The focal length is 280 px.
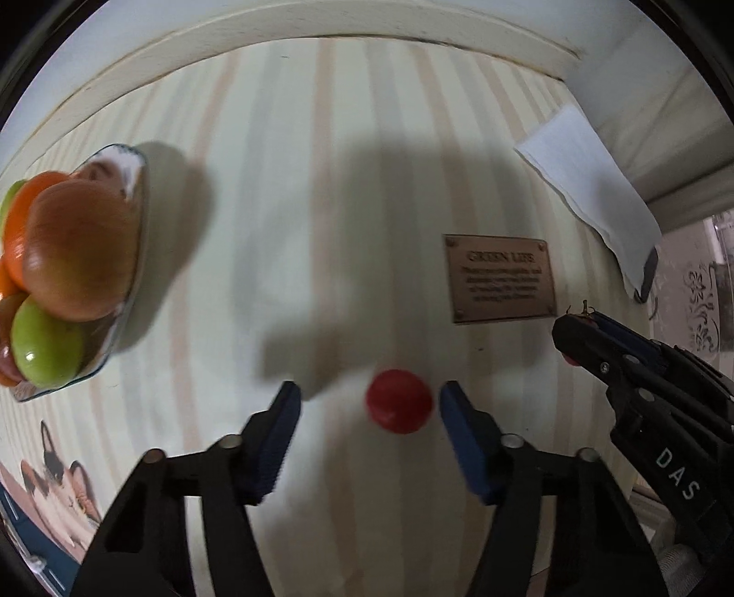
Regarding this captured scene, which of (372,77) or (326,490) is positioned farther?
(372,77)

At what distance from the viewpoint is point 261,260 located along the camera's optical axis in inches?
5.31

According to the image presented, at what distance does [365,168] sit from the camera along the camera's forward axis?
5.69 inches

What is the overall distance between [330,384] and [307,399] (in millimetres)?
14

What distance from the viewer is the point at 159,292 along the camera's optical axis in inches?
5.04

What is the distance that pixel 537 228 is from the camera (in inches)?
5.95

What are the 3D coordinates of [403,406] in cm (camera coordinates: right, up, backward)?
(1.5, -4.0, -11.5)

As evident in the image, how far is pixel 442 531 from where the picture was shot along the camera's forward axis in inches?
5.05

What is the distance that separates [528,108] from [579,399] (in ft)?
0.77

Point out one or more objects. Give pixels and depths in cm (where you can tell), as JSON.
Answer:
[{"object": "plate", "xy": [141, 193], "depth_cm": 10.3}, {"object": "apple", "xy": [77, 248]}, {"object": "brown lettered plaque", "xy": [499, 278], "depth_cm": 14.5}, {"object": "small red round fruit", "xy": [399, 406], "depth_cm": 11.5}, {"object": "green fruit", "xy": [46, 348]}]

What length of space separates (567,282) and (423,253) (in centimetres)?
10.2

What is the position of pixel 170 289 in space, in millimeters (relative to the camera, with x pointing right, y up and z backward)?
(-110, 12, -129)

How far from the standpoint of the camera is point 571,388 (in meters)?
0.14

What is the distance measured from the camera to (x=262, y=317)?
13.2 cm

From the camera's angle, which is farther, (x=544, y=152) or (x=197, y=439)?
(x=544, y=152)

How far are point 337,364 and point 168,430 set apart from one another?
0.11 meters

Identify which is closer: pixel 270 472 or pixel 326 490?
pixel 270 472

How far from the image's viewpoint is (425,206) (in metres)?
0.14
